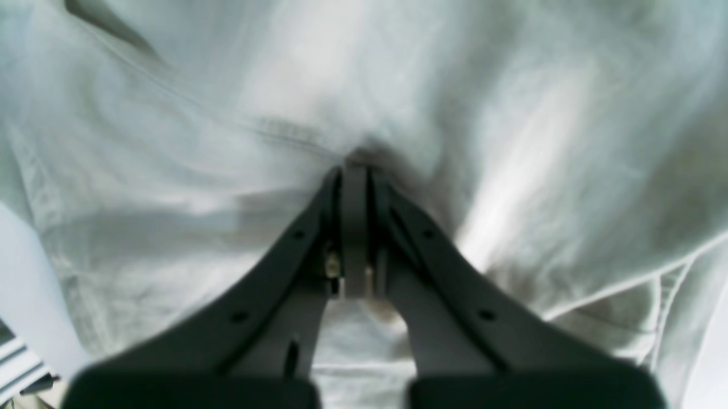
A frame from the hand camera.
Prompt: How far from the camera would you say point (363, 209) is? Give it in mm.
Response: 94 mm

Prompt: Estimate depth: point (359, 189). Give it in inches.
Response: 3.9 in

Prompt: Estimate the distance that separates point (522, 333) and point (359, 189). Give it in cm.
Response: 6.0 cm

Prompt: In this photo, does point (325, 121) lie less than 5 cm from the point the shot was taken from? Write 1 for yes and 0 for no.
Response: 0

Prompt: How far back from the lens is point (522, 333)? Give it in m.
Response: 0.054 m

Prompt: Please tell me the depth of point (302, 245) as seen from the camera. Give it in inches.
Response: 3.2 in

